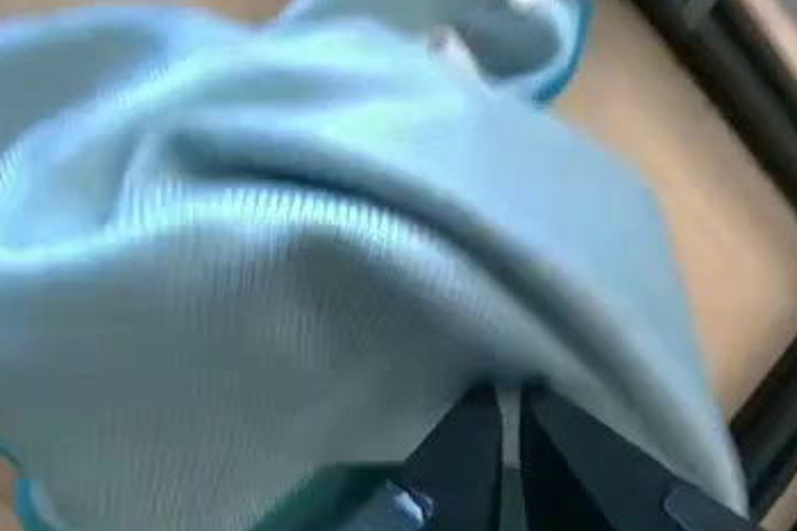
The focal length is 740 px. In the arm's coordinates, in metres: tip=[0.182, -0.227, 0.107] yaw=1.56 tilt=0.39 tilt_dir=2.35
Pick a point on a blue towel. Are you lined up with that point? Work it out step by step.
Blue towel: pixel (416, 284)
Spot straight below the gripper: (378, 335)
Offset right in the image ~ -0.017 m, ignoring height (the point only appears right of the landing spot because of the viewpoint)
Offset up in the image ~ 0.023 m
Image right, in the arm's axes = (cos(yaw), sin(yaw)) = (cos(1.56), sin(1.56)) = (0.011, 1.000)
Image up, in the arm's axes = (-sin(yaw), cos(yaw)) = (-1.000, 0.011)
Move = offset right * image right + offset up * image up = -0.017 * (0.011, 1.000) + 0.023 * (-1.000, 0.011) = (-0.023, -0.017) m
Goal = tip + move = (0.182, -0.227) + (-0.023, -0.017) = (0.159, -0.244) m
Length of the move = sqrt((-0.023)**2 + (-0.017)**2) = 0.029 m
Lined up (within 0.02 m)? 0.029 >= 0.02, so no
